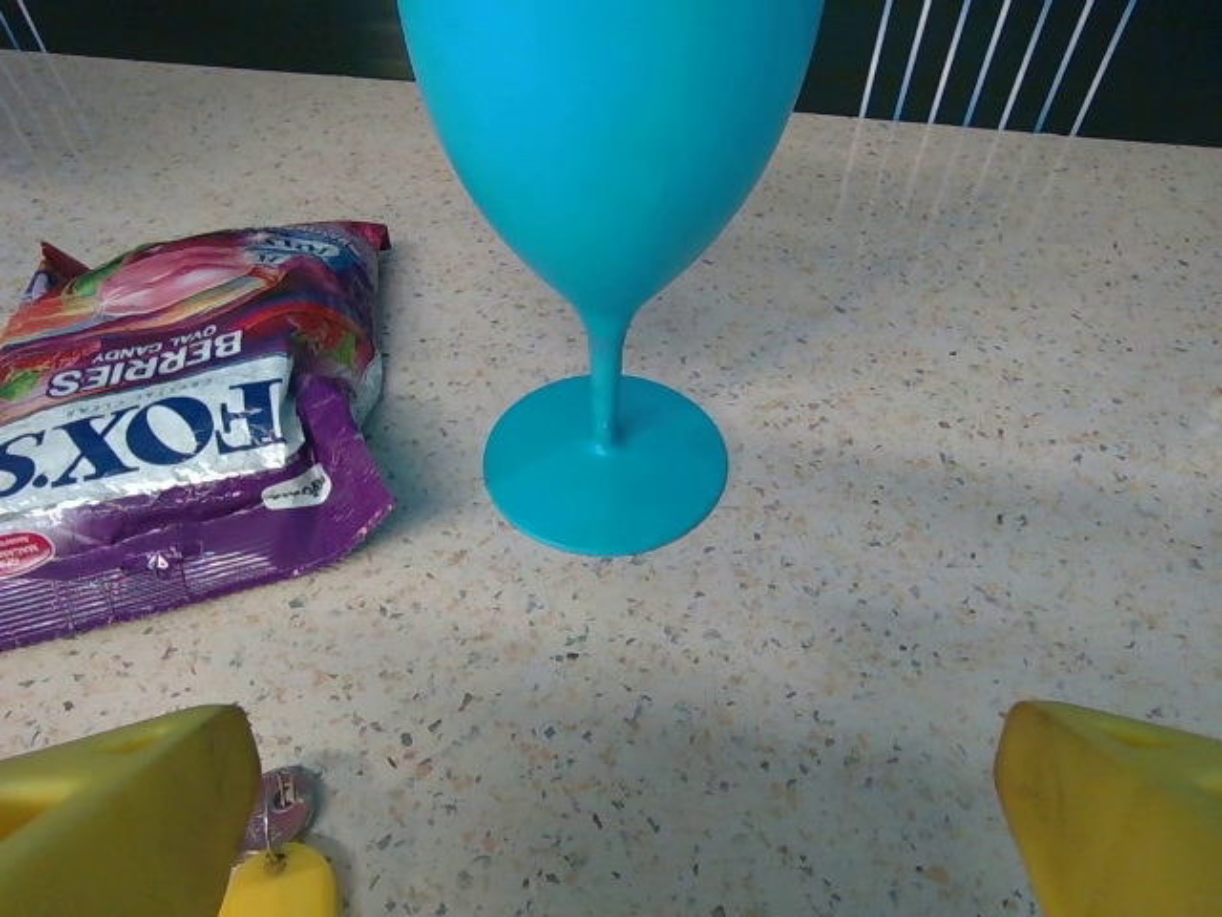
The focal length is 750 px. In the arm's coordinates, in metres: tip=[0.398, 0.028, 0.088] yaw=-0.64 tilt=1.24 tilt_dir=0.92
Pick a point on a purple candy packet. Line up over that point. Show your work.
Purple candy packet: pixel (193, 383)
Going straight down, the gripper lands at: (614, 913)
Gap right in the image ≈ -0.114 m
Gap up in the image ≈ 0.117 m
Image right, in the arm's axes = (cos(yaw), sin(yaw)) = (cos(-0.64), sin(-0.64)) = (0.802, -0.597)
Image up, in the arm's axes = (-sin(yaw), cos(yaw)) = (0.597, 0.802)
Move = gap right * image right + gap up * image up = -0.114 * (0.802, -0.597) + 0.117 * (0.597, 0.802) = (-0.022, 0.162) m
Target = tip + move = (0.398, 0.028) + (-0.022, 0.162) = (0.376, 0.190) m
Length of the move = sqrt((-0.022)^2 + 0.162^2) = 0.163 m
Lined up before the move (within 0.02 m)? 0.163 >= 0.02, so no
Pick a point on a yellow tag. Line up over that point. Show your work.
Yellow tag: pixel (291, 887)
Going straight down, the gripper lands at: (614, 913)
Gap right in the image ≈ -0.064 m
Gap up in the image ≈ 0.004 m
Image right, in the arm's axes = (cos(yaw), sin(yaw)) = (cos(-0.64), sin(-0.64)) = (0.802, -0.597)
Image up, in the arm's axes = (-sin(yaw), cos(yaw)) = (0.597, 0.802)
Move = gap right * image right + gap up * image up = -0.064 * (0.802, -0.597) + 0.004 * (0.597, 0.802) = (-0.049, 0.041) m
Target = tip + move = (0.398, 0.028) + (-0.049, 0.041) = (0.349, 0.069) m
Length of the move = sqrt((-0.049)^2 + 0.041^2) = 0.064 m
Lined up before the move (within 0.02 m)? 0.064 >= 0.02, so no
